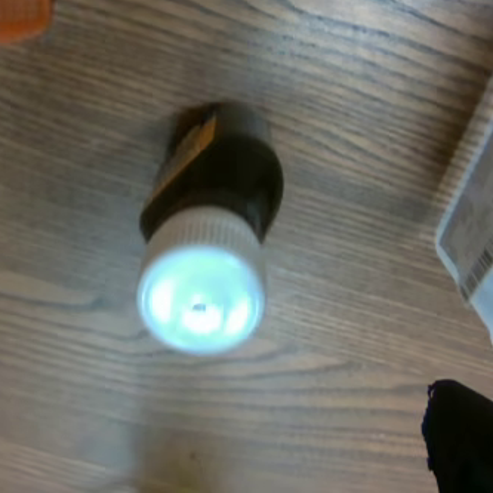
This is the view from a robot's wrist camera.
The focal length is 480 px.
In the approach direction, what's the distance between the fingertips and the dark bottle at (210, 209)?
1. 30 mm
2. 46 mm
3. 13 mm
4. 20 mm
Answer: 1
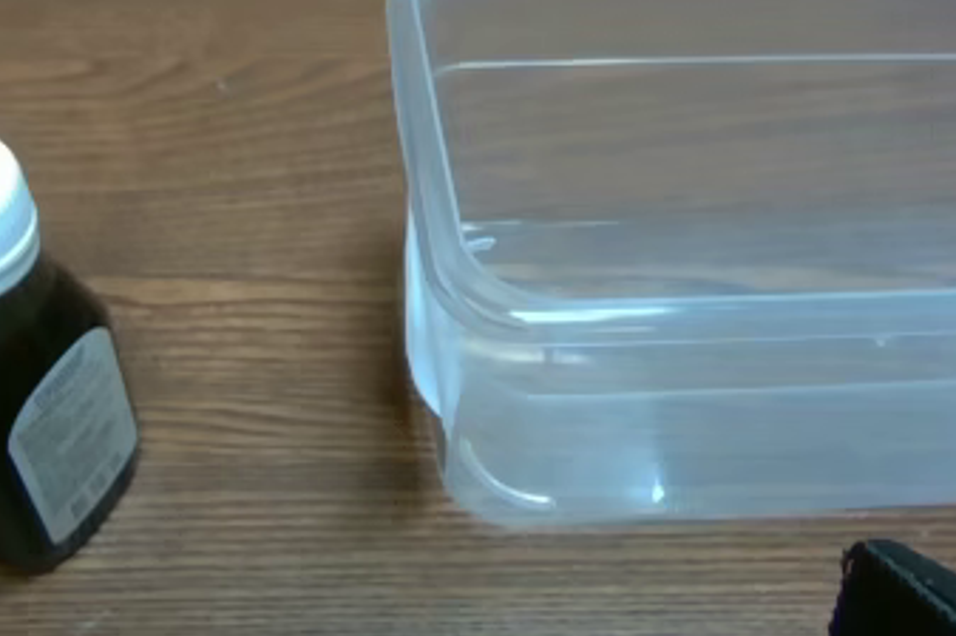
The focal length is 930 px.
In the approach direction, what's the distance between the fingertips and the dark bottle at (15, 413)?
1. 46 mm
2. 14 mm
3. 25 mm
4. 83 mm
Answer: 4
